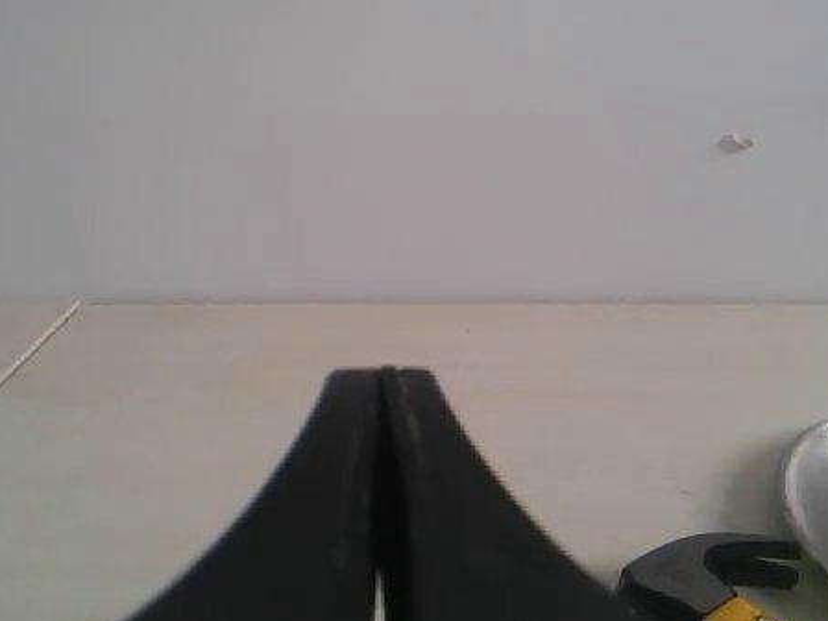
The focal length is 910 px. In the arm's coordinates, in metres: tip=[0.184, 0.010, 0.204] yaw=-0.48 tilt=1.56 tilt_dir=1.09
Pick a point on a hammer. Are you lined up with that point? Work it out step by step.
Hammer: at (679, 584)
Going straight down, the gripper lands: below the picture
Gap right in the picture: about 0.112 m
Gap up in the picture: about 0.201 m
Picture right, in the arm's axes = (cos(yaw), sin(yaw)) = (cos(-0.48), sin(-0.48)) = (0.887, -0.462)
Picture up, in the arm's axes = (-sin(yaw), cos(yaw)) = (0.462, 0.887)
Move = gap right * picture right + gap up * picture up = 0.112 * (0.887, -0.462) + 0.201 * (0.462, 0.887) = (0.192, 0.127) m
Goal = tip + move = (0.184, 0.010) + (0.192, 0.127) = (0.376, 0.137) m
Length of the move = sqrt(0.192^2 + 0.127^2) = 0.230 m
Lined up (within 0.02 m)? 0.230 >= 0.02, so no
